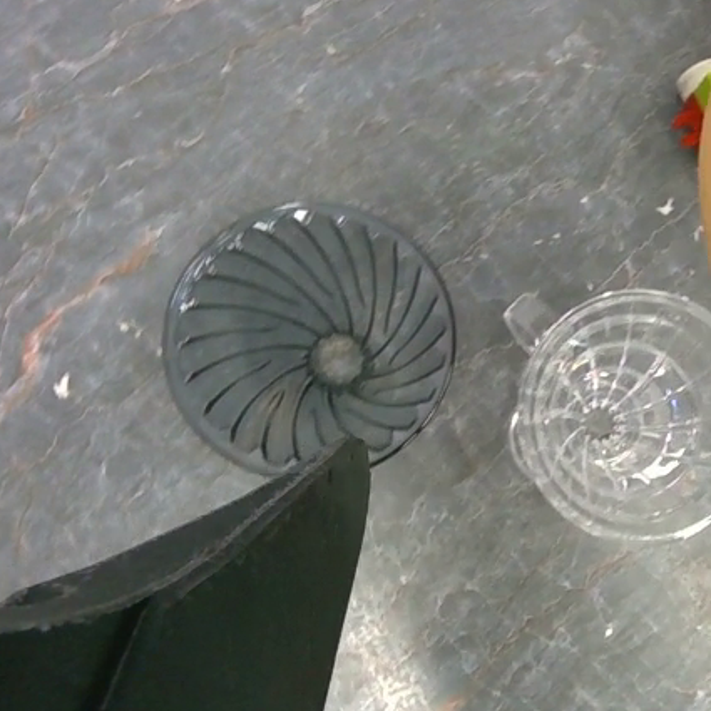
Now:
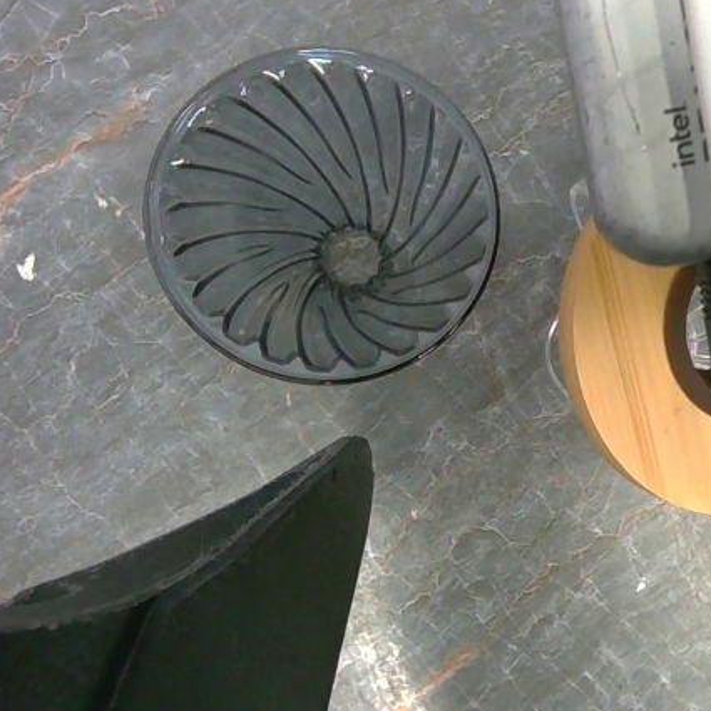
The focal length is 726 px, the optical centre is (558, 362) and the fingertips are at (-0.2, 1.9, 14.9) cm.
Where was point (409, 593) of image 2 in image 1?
[401, 650]
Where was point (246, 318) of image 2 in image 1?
[249, 427]
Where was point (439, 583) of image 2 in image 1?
[428, 639]
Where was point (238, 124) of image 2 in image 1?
[236, 268]
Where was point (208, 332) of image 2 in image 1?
[218, 444]
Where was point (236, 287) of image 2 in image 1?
[240, 400]
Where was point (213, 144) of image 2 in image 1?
[216, 287]
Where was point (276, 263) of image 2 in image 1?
[274, 374]
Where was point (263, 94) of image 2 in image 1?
[255, 242]
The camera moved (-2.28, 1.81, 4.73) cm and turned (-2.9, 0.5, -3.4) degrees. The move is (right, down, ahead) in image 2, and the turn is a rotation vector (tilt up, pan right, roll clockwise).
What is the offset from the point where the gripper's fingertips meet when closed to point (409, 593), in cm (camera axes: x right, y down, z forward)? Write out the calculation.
In image 1: (401, 650)
Lens distortion: small
Corrected for the turn = (401, 650) rotated by (2.9, -0.5, 3.4) degrees = (382, 599)
Parallax in x = 382 - 409 = -27 px
Pixels from centre = 382 - 558 = -176 px
Depth = (focal length * move right - pixels from centre * move ahead) / parallax = (726 * (-2.28) - (-176) * 4.73) / (-27) = (-1655.28 - (-832.48)) / (-27) = -822.8 / (-27) = 30.5 cm
Right of the camera = (x - centre x) * depth / focal length = (409 - 558) * 30.5 / 726 = -6.3 cm
Down from the camera = (y - centre y) * depth / focal length = (593 - 362) * 30.5 / 726 = 9.7 cm
From the fingertips = (right, down, depth) - fingertips = (-6.3, 9.7, 30.5) - (-0.2, 1.9, 14.9) = (-6.1, 7.8, 15.6) cm
Between the fingers? no
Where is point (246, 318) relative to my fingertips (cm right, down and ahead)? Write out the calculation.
In image 1: (249, 427)
Lens distortion: small
Corrected for the turn = (249, 427) rotated by (2.9, -0.5, 3.4) degrees = (240, 372)
Parallax in y = 372 - 318 = 54 px
Pixels from centre = 372 - 362 = 10 px
Depth = (focal length * move down - pixels from centre * move ahead) / parallax = (726 * 1.81 - 10 * 4.73) / 54 = (1314.06 - 47.3) / 54 = 1266.76 / 54 = 23.5 cm
Right of the camera = (x - centre x) * depth / focal length = (246 - 558) * 23.5 / 726 = -10.1 cm
Down from the camera = (y - centre y) * depth / focal length = (318 - 362) * 23.5 / 726 = -1.4 cm
From the fingertips = (right, down, depth) - fingertips = (-10.1, -1.4, 23.5) - (-0.2, 1.9, 14.9) = (-9.9, -3.3, 8.6) cm
Between the fingers? no
